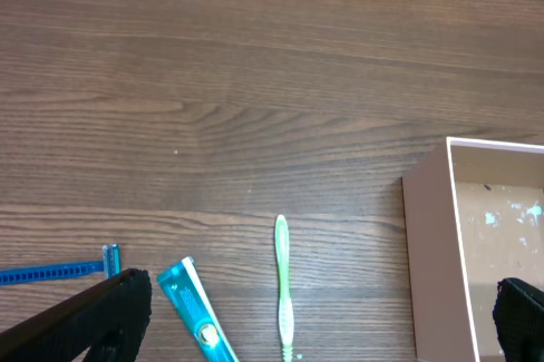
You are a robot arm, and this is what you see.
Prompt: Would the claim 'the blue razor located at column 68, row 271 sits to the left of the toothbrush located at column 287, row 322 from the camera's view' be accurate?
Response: yes

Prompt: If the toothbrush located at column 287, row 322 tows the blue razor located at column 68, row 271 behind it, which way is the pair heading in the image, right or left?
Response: right

